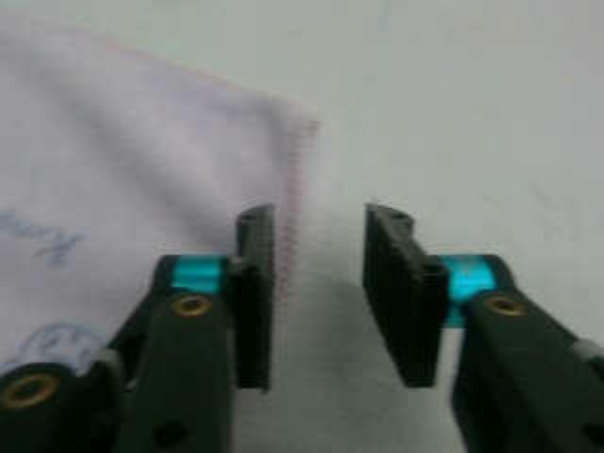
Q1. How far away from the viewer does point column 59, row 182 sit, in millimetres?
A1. I'd estimate 120 millimetres.

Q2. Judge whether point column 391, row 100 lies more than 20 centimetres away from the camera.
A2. no

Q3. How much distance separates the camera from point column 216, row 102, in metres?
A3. About 0.140 metres.

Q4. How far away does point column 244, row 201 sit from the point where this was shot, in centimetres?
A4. Looks like 12.2 centimetres.

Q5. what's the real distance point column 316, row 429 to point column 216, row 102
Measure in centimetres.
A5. They're about 10.6 centimetres apart.

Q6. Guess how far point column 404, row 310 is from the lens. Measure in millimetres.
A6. Depth: 76 millimetres.

